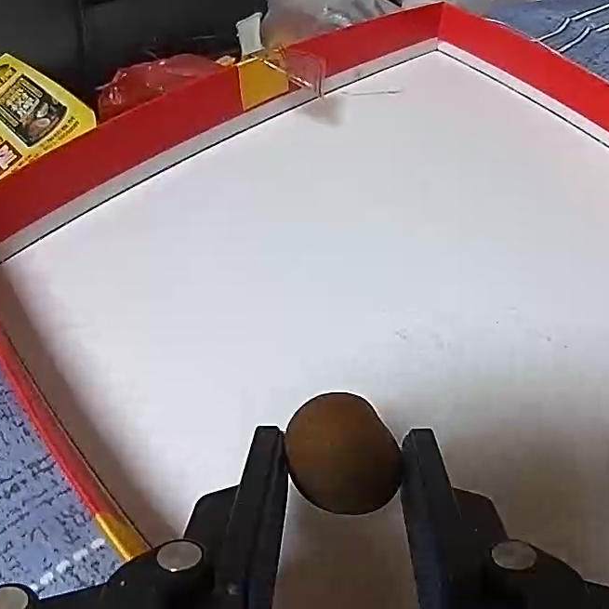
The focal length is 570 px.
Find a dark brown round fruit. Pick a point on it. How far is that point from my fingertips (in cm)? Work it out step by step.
Where the fingertips would meet: pixel (331, 450), depth ≈ 13.1 cm
Dark brown round fruit: pixel (340, 449), depth ≈ 10.8 cm
Ahead = object depth - fingertip depth = 10.8 - 13.1 = -2.3 cm
Right of the fingertips ≈ 0.2 cm
Down from the fingertips ≈ -0.6 cm
Straight-line distance = sqrt(ahead^2 + right^2 + down^2) = sqrt((-2.3)^2 + 0.2^2 + (-0.6)^2) = 2.4 cm
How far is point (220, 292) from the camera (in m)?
0.174
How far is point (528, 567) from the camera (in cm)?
7.3
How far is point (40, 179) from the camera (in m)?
0.169
